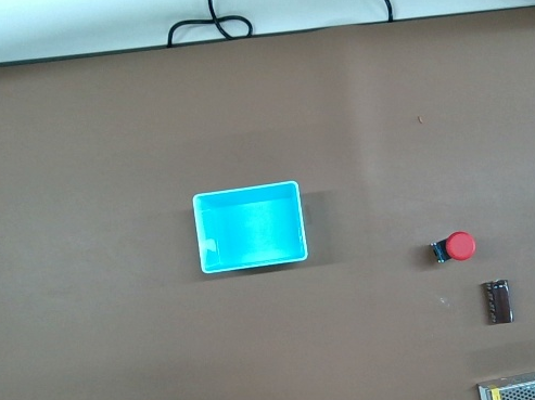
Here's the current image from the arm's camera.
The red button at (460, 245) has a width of 38 millimeters.
